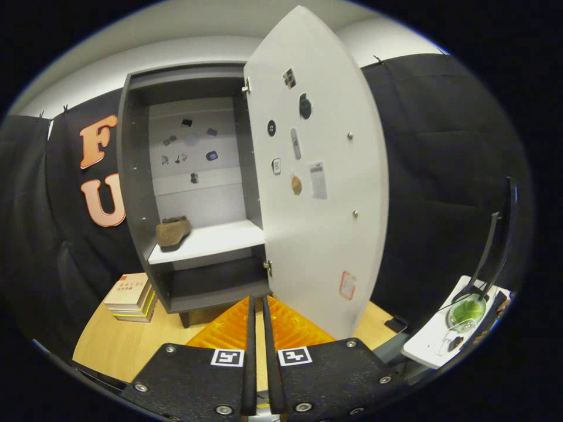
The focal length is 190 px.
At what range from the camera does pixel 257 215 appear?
64.2 centimetres

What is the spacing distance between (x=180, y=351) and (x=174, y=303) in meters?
0.536

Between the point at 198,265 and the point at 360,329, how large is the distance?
652mm

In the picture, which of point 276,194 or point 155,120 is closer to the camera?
point 276,194

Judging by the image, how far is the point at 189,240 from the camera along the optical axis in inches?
20.53

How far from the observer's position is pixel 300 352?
0.205 feet

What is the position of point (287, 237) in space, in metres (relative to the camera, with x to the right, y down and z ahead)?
(0.013, 0.059, 0.379)

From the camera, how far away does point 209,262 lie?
28.02 inches

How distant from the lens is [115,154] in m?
0.581

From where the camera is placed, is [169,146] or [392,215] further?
[392,215]

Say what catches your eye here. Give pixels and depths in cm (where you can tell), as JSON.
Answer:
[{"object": "light wooden table", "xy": [120, 345]}, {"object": "brown shoe", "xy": [173, 230], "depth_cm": 43.5}, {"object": "tall dark grey shoe cabinet", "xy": [140, 193], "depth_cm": 42.6}, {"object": "green-filled glass bowl", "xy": [465, 309]}, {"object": "white shelf", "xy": [219, 238], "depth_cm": 52.0}, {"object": "white tray", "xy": [424, 349]}]

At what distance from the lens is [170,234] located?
42.5 cm

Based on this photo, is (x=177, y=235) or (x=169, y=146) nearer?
(x=177, y=235)

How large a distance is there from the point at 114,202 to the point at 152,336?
0.667 m

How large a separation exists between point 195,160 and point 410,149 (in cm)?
93.2

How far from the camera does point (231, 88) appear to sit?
537 mm

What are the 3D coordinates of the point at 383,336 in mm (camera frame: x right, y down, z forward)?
(307, 389, 366)

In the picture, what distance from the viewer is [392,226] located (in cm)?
88.4
